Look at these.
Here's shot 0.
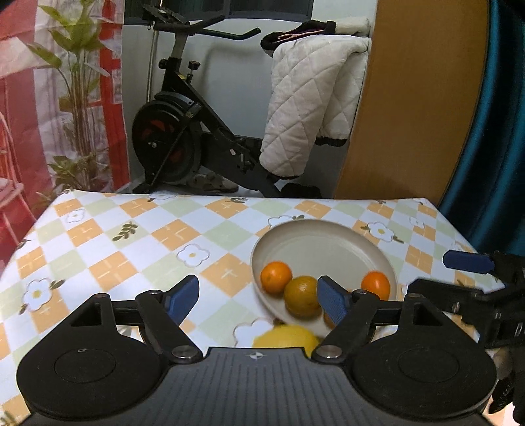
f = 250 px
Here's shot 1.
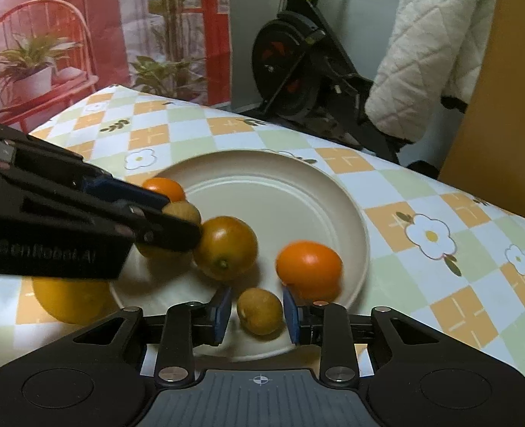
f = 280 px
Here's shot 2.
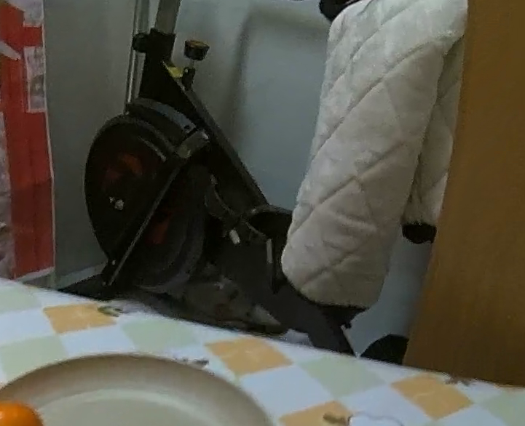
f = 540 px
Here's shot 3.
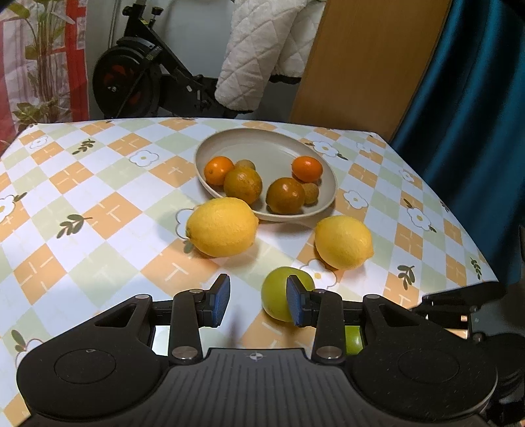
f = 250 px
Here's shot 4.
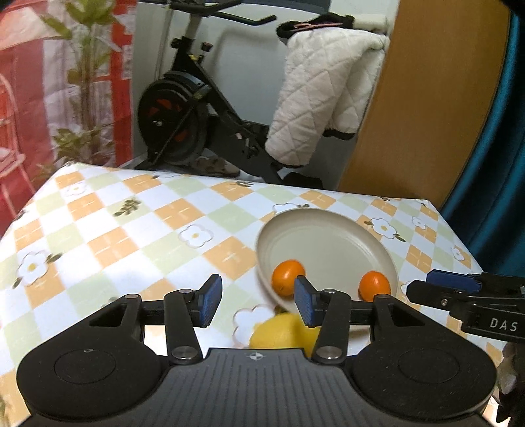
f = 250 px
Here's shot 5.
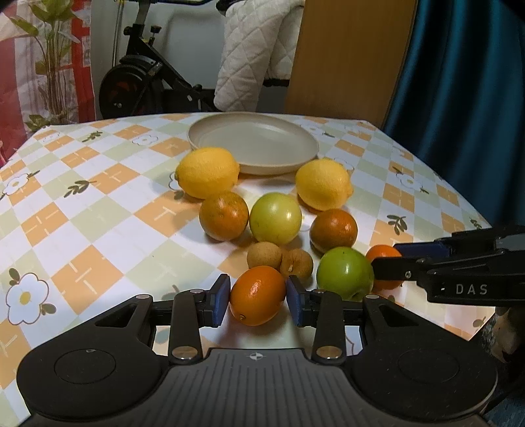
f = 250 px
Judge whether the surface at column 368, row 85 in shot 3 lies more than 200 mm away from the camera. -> yes
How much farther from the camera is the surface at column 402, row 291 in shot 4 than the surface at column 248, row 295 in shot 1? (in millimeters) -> 138 mm
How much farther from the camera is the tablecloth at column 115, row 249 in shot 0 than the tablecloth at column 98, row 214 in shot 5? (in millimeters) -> 84 mm
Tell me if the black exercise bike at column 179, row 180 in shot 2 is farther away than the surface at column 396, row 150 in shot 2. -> yes
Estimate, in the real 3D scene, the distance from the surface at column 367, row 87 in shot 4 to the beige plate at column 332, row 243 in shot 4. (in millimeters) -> 596 mm
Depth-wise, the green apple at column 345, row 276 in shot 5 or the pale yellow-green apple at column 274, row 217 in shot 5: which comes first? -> the green apple
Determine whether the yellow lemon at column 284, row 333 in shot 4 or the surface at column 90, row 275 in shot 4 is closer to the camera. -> the yellow lemon at column 284, row 333 in shot 4
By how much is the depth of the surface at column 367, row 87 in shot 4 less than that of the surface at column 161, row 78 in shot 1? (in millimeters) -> 249 mm
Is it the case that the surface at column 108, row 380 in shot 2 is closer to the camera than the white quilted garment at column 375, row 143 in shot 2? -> yes
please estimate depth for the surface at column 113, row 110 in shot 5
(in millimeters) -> 1108 mm
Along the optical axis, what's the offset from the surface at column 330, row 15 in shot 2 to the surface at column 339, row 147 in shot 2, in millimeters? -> -236 mm
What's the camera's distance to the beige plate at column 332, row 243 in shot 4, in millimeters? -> 344 mm
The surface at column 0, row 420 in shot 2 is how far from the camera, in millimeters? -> 273 mm
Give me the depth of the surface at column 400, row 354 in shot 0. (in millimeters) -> 51 mm
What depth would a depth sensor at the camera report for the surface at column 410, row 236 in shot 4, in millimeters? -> 405 mm
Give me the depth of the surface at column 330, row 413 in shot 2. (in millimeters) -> 378 mm
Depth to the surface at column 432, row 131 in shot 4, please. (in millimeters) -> 470 mm
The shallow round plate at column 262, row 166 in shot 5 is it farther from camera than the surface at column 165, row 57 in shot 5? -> no
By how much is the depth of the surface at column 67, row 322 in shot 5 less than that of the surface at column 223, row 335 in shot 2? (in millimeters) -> 332 mm
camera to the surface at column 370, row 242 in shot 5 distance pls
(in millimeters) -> 248 mm
